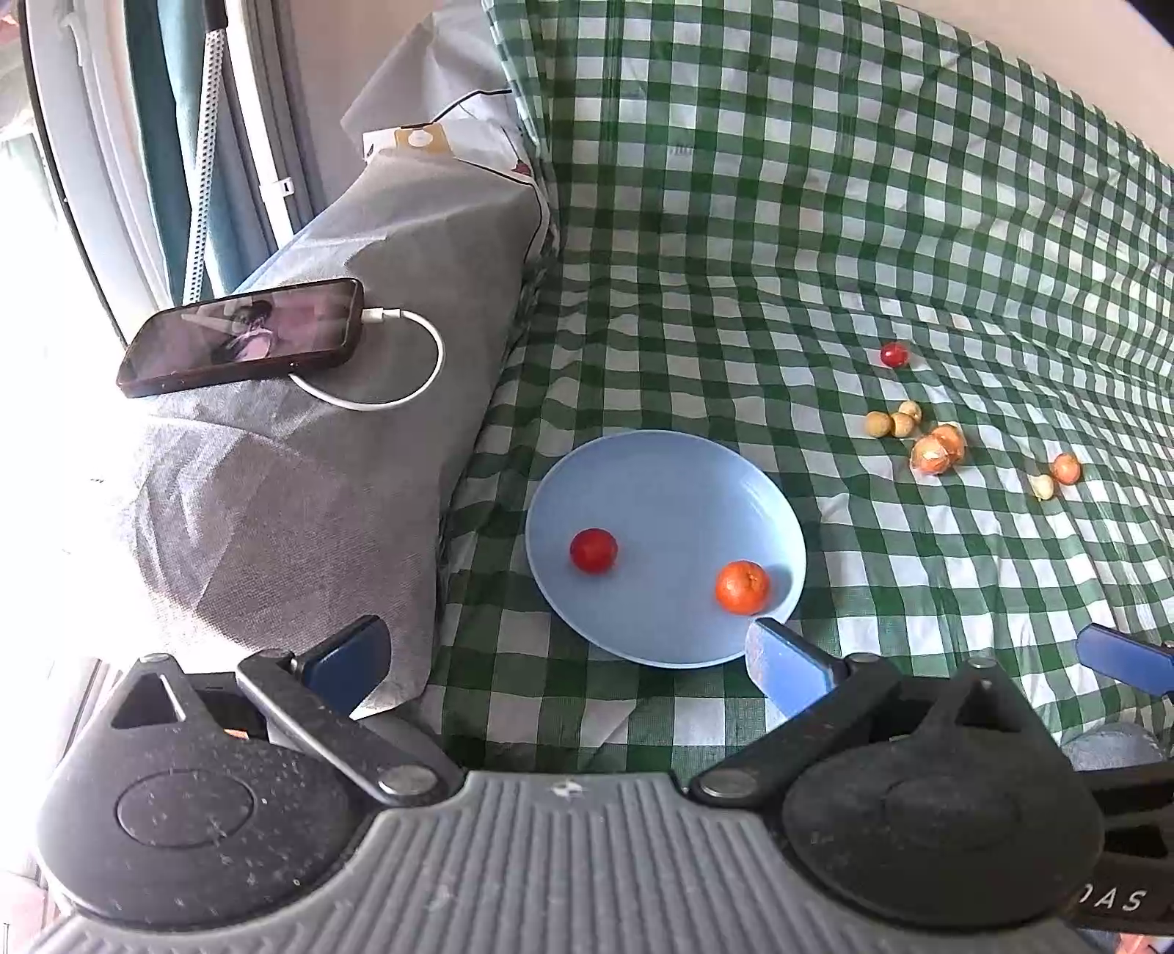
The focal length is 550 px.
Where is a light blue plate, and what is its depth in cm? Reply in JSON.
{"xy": [682, 505], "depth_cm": 40.5}
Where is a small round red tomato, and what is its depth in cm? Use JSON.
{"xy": [593, 548], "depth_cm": 35.7}
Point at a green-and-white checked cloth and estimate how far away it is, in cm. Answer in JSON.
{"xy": [784, 190], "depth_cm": 58.1}
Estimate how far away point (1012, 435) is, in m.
0.479
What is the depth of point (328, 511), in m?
0.244
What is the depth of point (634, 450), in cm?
42.4
